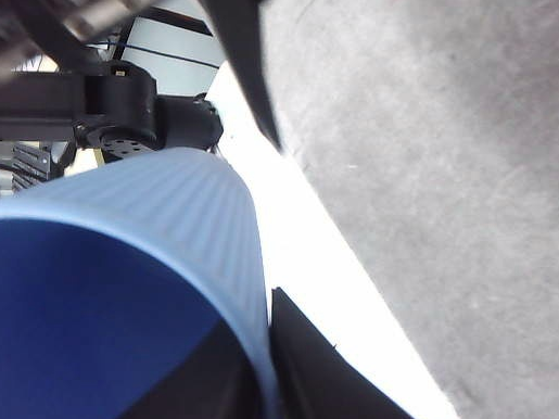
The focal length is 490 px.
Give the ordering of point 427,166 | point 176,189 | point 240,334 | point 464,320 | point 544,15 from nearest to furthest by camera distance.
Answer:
point 240,334
point 176,189
point 544,15
point 464,320
point 427,166

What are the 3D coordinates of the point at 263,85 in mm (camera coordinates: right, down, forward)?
(-6, -46, 179)

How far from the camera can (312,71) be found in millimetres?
396

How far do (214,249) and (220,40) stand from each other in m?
0.090

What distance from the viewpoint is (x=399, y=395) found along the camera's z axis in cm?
32.2

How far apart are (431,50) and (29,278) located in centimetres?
26.8

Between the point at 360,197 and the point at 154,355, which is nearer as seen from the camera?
the point at 154,355

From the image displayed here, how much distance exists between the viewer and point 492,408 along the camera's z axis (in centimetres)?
27.4

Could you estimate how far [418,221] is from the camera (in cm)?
31.4

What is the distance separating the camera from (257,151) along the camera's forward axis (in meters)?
0.452

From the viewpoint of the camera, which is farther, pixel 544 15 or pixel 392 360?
pixel 392 360

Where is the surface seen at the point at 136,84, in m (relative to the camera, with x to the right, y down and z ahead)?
(-0.125, -0.109, 0.421)

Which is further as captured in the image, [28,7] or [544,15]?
[544,15]

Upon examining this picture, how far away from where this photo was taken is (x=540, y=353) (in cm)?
25.6

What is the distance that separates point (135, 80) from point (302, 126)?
0.494ft

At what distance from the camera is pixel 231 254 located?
9.7 centimetres

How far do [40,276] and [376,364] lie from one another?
253 millimetres

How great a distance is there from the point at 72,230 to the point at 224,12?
83mm

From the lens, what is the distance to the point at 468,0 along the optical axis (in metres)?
0.290

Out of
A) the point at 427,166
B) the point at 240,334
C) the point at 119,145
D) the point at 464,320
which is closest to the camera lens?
the point at 240,334

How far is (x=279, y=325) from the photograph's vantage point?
0.104 meters

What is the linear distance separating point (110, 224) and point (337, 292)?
30.4 centimetres

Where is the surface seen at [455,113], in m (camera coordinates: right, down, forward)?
(0.105, -0.057, 0.295)
